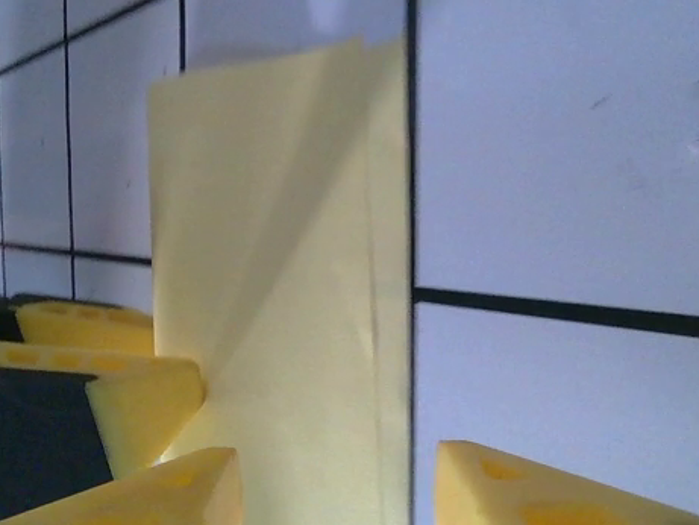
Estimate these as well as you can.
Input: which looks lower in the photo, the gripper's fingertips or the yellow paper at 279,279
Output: The gripper's fingertips.
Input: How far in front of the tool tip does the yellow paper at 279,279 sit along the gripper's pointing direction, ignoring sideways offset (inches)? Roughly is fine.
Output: 4 in.
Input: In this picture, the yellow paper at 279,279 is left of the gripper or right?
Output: Left.
